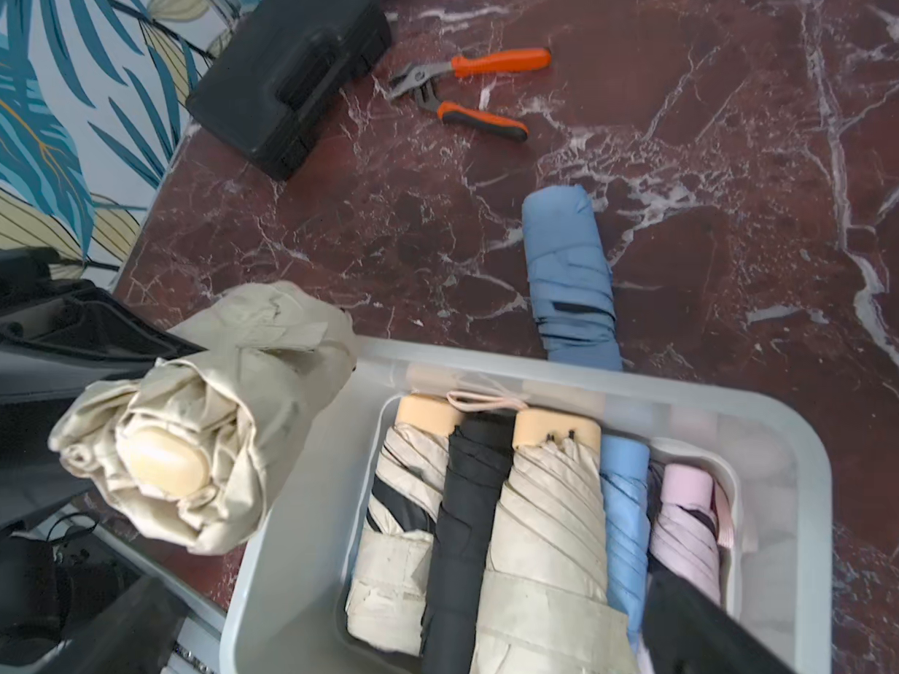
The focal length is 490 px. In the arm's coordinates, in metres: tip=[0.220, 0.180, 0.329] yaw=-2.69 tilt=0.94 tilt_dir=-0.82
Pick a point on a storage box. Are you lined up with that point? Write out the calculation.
Storage box: at (797, 464)
Where the gripper would land if lowered vertically: (549, 573)
Gap right in the picture ~ 0.116 m
Gap up in the picture ~ 0.044 m
Picture right, in the arm's axes = (cos(yaw), sin(yaw)) = (cos(-2.69), sin(-2.69)) = (-0.900, -0.436)
Picture up, in the arm's axes = (-sin(yaw), cos(yaw)) = (0.436, -0.900)
Move = gap right * picture right + gap up * picture up = 0.116 * (-0.900, -0.436) + 0.044 * (0.436, -0.900) = (-0.085, -0.090) m
Goal = tip + move = (0.220, 0.180) + (-0.085, -0.090) = (0.135, 0.090) m
Distance to move = sqrt((-0.085)**2 + (-0.090)**2) = 0.124 m
Lined up (within 0.02 m)? 0.124 >= 0.02, so no
